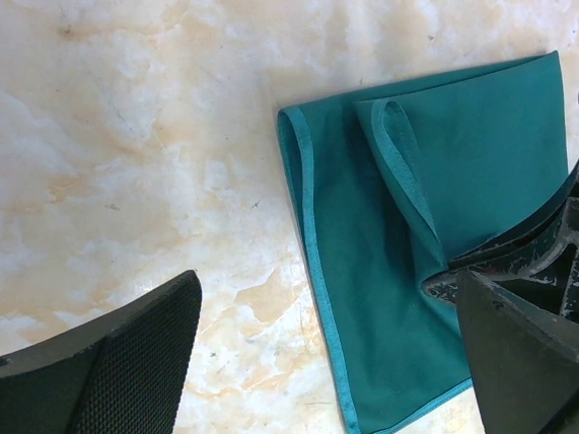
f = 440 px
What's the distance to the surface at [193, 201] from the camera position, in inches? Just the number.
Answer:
9.5
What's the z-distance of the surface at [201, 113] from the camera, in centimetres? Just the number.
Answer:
23.9
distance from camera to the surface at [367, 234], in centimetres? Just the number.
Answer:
28.7
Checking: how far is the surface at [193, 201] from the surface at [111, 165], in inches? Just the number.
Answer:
1.7
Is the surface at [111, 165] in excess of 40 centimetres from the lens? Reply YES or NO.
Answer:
NO
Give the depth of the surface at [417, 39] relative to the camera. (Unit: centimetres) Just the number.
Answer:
28.5
